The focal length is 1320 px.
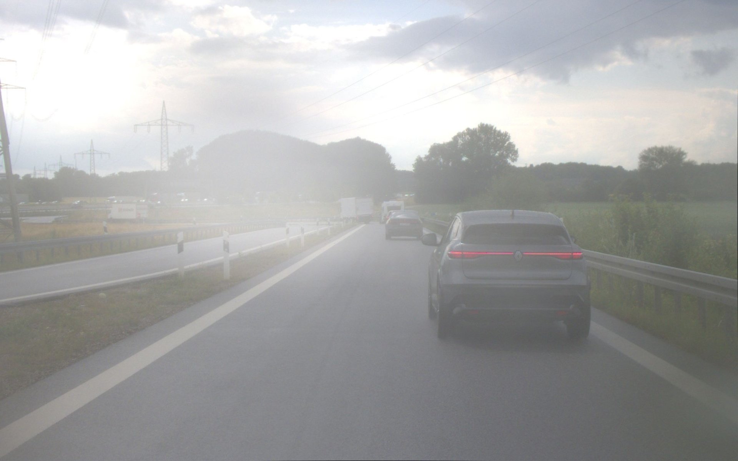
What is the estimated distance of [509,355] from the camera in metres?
14.0

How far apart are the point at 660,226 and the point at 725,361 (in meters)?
22.3

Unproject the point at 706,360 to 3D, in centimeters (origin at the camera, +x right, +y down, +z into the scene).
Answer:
(355, 140, 1377)

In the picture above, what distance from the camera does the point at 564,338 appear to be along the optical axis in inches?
552

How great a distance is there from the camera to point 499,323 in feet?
46.0

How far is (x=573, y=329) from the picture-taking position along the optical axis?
14.0 metres

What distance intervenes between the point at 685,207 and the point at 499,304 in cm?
1563

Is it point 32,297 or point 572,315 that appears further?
point 32,297

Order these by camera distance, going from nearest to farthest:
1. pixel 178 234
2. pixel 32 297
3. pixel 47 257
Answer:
1. pixel 32 297
2. pixel 178 234
3. pixel 47 257

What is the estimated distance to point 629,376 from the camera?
13.9 meters

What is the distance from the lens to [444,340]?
14.1 metres

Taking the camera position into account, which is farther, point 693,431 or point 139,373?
point 139,373

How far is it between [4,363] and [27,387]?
74.9 inches

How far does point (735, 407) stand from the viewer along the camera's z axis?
1043cm

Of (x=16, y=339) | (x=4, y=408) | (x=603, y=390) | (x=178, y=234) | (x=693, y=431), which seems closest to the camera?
(x=693, y=431)

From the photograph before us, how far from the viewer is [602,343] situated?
551 inches

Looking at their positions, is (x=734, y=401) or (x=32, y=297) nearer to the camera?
(x=734, y=401)

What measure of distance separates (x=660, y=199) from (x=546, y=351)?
2199cm

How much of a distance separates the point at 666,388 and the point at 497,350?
295 centimetres

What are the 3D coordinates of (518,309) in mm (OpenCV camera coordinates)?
(1617, 886, 14034)

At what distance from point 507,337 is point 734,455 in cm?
582

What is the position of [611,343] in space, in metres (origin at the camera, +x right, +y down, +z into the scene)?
(2.64, 1.26, 14.15)

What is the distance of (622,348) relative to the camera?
1435cm
